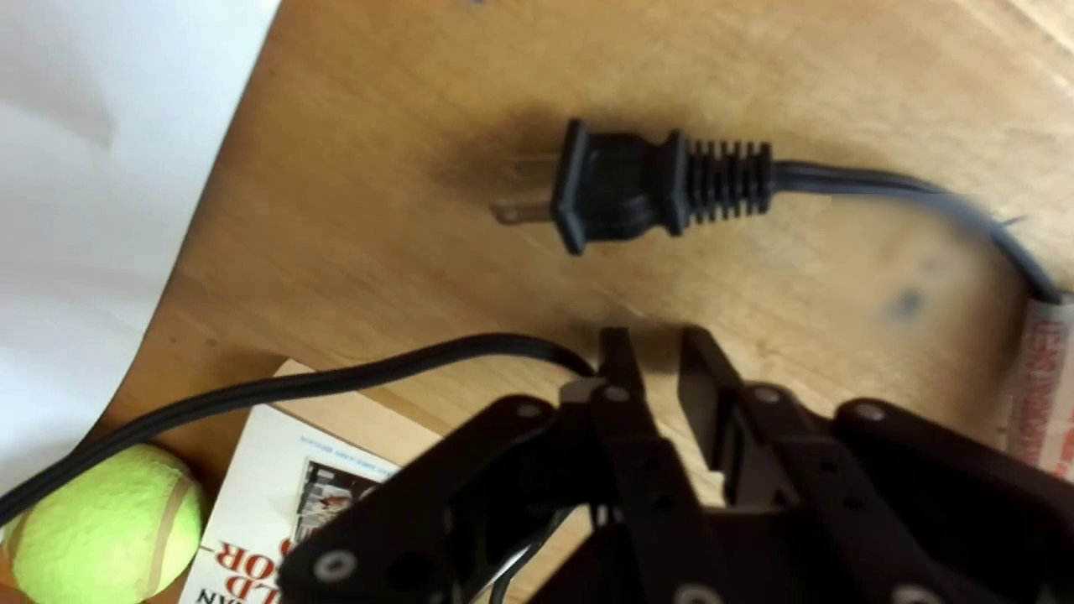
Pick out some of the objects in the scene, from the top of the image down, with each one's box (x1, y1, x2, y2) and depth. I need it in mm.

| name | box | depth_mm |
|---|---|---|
| white paper sheet | [0, 0, 279, 492] | 161 |
| black power plug | [494, 119, 775, 255] | 126 |
| white paperback book | [180, 406, 399, 604] | 217 |
| green tennis ball | [3, 445, 204, 604] | 220 |

